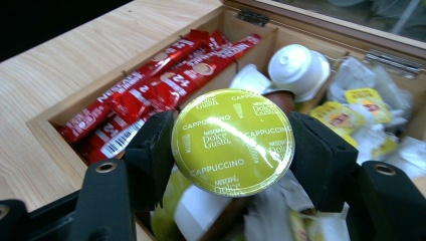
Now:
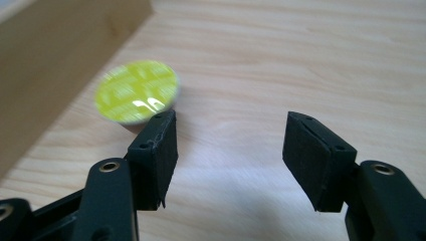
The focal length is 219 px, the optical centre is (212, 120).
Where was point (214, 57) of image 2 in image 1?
out of view
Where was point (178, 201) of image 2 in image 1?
out of view
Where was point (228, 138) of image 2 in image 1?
out of view
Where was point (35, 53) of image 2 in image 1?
out of view
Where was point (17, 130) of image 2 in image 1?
out of view
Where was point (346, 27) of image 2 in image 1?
out of view
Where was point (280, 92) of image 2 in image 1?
out of view
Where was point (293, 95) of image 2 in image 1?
out of view
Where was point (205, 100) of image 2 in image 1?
out of view
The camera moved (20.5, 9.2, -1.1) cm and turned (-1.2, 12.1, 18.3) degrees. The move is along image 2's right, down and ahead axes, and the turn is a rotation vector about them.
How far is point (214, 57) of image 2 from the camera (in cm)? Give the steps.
Same point in image 1: out of view, so can't triangulate
Estimated depth ~ 20.6 cm
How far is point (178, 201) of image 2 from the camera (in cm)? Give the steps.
Same point in image 1: out of view, so can't triangulate
Estimated depth ~ 13.1 cm
